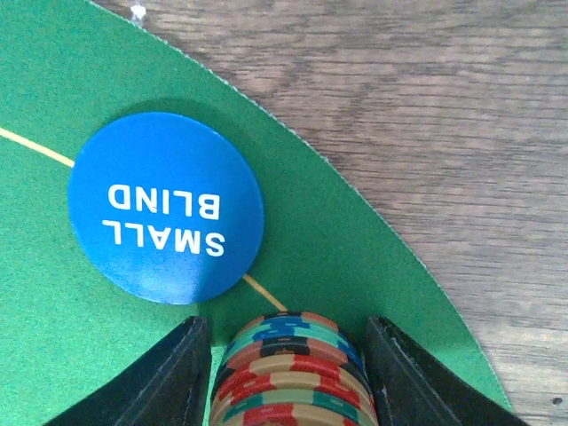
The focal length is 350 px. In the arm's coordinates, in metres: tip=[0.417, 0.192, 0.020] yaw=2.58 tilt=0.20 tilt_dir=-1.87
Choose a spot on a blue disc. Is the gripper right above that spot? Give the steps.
Blue disc: pixel (166, 210)
Going straight down, the gripper lands at: (287, 338)
Gap right in the image: about -0.030 m
Gap up in the image: about 0.036 m
Image right, in the arm's axes = (cos(yaw), sin(yaw)) = (cos(2.58), sin(2.58)) = (-0.846, 0.533)
Image up, in the arm's axes = (-sin(yaw), cos(yaw)) = (-0.533, -0.846)
Move = gap right * image right + gap up * image up = -0.030 * (-0.846, 0.533) + 0.036 * (-0.533, -0.846) = (0.006, -0.046) m
Target = tip + move = (0.417, 0.192) + (0.006, -0.046) = (0.423, 0.146) m
Distance to move = sqrt(0.006^2 + (-0.046)^2) = 0.046 m
Lined up (within 0.02 m)? 0.046 >= 0.02, so no
